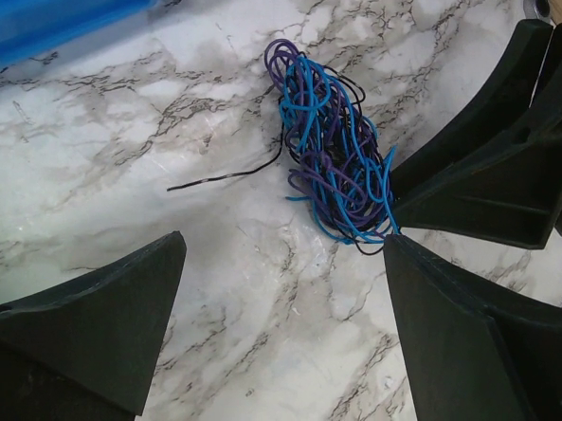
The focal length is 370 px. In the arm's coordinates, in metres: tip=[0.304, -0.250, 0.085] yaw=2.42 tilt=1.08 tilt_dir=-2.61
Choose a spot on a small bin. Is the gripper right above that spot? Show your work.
Small bin: at (47, 4)
Spot straight below the gripper: (230, 244)
Gap right in the image ≈ -0.087 m
Gap up in the image ≈ 0.083 m
Image right, in the arm's axes = (cos(yaw), sin(yaw)) = (cos(2.42), sin(2.42)) = (-0.751, 0.661)
Image up, in the arm's axes = (-sin(yaw), cos(yaw)) = (-0.661, -0.751)
Move = gap right · image right + gap up · image up = -0.087 · (-0.751, 0.661) + 0.083 · (-0.661, -0.751) = (0.010, -0.120) m
Target = tip + move = (0.304, -0.250) + (0.010, -0.120) = (0.314, -0.370) m
Distance to move = √(0.010² + (-0.120)²) = 0.120 m
Lined up (within 0.02 m)? 0.120 ≥ 0.02, so no
